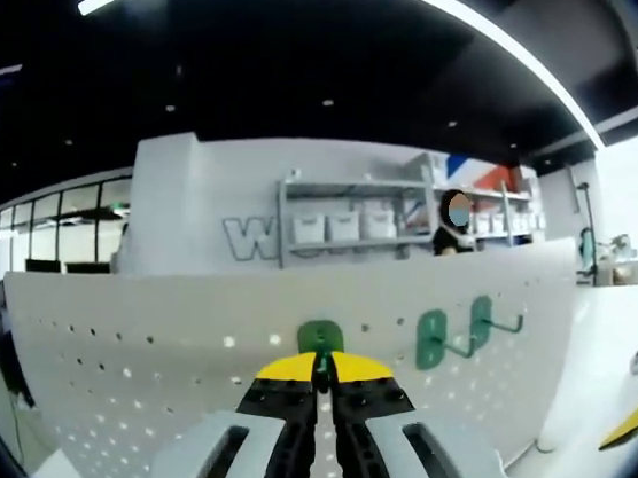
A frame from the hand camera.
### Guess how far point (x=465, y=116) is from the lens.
roughly 2.28m

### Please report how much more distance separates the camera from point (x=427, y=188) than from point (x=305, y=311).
roughly 2.13m

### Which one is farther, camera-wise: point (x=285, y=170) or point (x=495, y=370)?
point (x=285, y=170)

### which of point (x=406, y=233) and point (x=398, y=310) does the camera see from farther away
point (x=406, y=233)

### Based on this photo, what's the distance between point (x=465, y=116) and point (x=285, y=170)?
roughly 2.28m

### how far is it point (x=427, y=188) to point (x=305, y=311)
roughly 2.46m

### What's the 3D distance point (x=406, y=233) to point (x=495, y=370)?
roughly 2.60m

